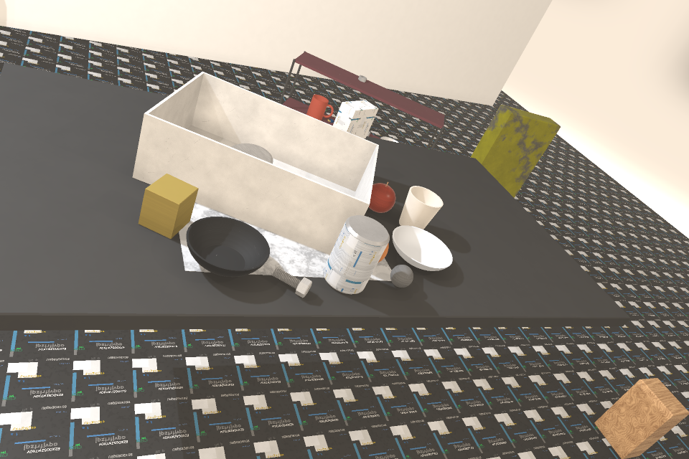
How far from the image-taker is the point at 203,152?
82.6 centimetres

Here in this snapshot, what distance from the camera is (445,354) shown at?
2.08 m

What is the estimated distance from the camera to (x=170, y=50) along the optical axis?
11.585 ft

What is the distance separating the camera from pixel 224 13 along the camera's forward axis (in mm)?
3561

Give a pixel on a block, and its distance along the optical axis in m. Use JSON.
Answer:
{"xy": [167, 205], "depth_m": 0.749}

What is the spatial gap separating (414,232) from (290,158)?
30.4 cm

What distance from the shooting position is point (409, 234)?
1029mm

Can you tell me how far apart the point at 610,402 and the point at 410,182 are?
1.63 metres

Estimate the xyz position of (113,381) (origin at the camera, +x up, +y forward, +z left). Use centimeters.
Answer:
(-42.8, 145.8, 65.0)

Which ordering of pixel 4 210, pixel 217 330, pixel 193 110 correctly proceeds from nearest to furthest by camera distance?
pixel 4 210 < pixel 193 110 < pixel 217 330

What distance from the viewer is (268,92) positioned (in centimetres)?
363.2

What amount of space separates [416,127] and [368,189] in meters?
3.48

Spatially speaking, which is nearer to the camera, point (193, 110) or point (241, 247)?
point (241, 247)

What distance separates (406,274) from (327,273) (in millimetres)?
140

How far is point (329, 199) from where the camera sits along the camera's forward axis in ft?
2.77

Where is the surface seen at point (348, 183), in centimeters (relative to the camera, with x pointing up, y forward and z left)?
(9.8, 110.9, -0.8)

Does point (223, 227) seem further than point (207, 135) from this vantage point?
No

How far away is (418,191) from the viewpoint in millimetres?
1083
